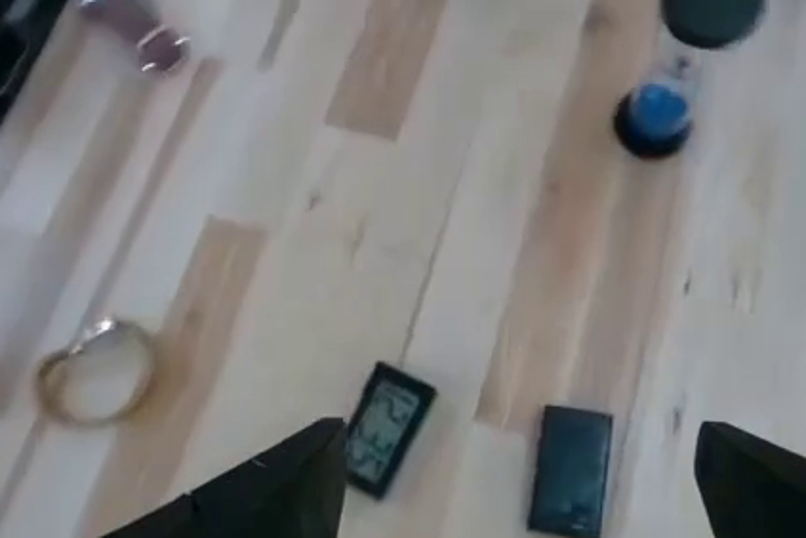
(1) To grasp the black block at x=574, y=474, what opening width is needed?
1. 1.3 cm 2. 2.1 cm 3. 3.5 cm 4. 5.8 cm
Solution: 3. 3.5 cm
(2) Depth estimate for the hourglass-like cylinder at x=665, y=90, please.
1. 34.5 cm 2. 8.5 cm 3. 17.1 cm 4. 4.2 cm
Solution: 1. 34.5 cm
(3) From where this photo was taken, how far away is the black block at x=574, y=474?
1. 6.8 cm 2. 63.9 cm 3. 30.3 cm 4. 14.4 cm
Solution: 3. 30.3 cm
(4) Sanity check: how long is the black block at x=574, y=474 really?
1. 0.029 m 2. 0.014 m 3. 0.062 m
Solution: 3. 0.062 m
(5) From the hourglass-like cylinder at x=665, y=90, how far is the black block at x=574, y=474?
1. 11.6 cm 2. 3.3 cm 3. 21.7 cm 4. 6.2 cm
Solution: 3. 21.7 cm
